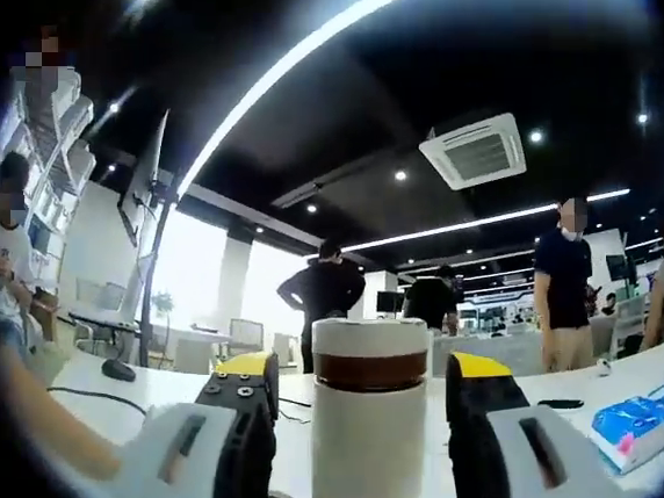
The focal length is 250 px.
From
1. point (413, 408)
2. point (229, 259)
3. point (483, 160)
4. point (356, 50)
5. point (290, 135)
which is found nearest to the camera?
point (413, 408)

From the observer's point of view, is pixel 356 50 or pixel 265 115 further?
pixel 265 115

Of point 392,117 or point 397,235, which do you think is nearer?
point 392,117

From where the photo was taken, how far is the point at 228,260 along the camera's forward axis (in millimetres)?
4510

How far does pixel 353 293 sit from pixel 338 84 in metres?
1.87

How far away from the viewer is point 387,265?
20.443 feet

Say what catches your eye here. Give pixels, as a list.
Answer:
- mouse [120,372]
- blue tissue pack [643,423]
- brown band [370,372]

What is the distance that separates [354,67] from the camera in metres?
1.70

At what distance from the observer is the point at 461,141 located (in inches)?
75.11

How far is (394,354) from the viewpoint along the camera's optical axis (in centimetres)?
9.5

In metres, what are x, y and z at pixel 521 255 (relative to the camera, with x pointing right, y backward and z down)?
(4.868, -4.946, 0.196)

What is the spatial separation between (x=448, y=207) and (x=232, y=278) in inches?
161.10

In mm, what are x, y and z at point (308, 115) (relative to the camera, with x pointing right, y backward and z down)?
(-279, -2289, -1390)

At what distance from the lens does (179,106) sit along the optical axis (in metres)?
2.00

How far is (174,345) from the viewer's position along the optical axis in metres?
1.74

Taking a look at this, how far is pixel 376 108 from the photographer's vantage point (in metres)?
2.11

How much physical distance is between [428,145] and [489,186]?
1.53 m

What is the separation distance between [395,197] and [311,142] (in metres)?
1.56
